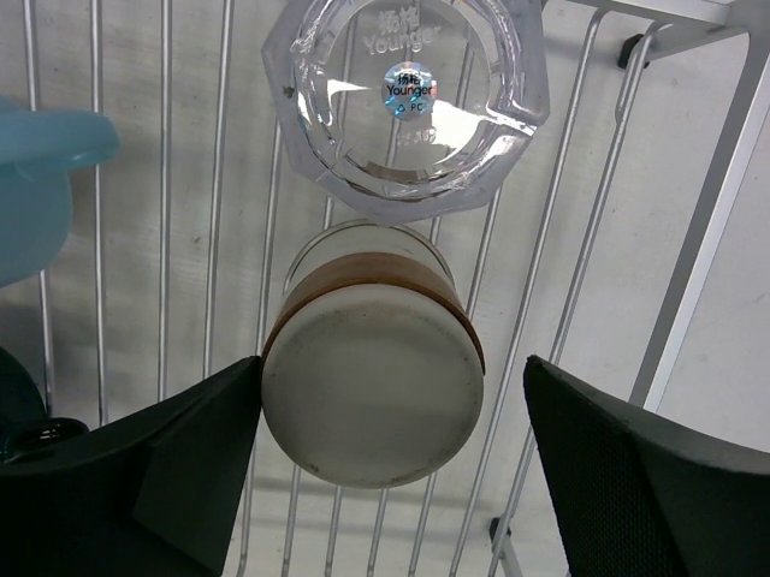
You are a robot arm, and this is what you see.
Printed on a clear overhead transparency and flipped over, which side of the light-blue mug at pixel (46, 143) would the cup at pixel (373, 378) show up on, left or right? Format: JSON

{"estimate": "left"}

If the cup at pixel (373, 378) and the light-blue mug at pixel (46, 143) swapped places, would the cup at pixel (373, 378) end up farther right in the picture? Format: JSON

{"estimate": "no"}

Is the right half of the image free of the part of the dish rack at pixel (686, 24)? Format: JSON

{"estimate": "no"}

